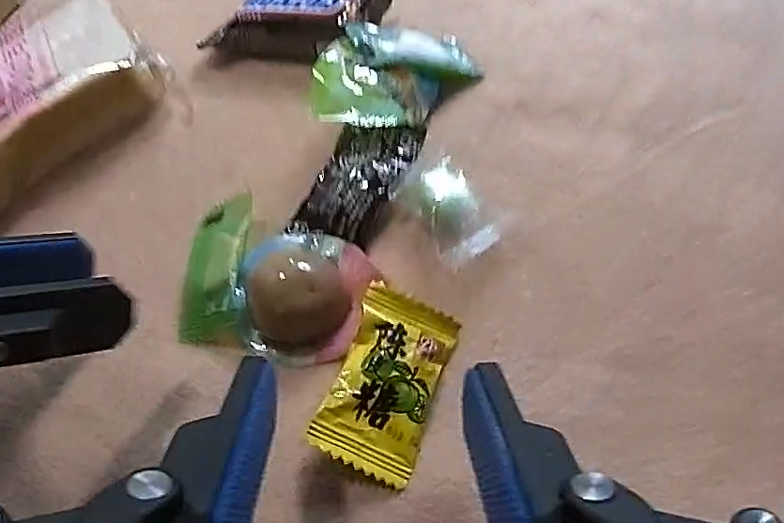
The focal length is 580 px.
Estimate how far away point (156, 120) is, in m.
0.22
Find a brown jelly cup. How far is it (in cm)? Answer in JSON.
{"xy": [298, 299], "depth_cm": 15.7}
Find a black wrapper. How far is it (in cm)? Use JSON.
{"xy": [358, 180], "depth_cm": 17.7}
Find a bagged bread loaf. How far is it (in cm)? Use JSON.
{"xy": [47, 105], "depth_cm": 20.1}
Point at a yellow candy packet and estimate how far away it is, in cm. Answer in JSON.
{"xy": [381, 389], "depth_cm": 13.9}
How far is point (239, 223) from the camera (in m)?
0.18
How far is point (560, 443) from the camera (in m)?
0.09
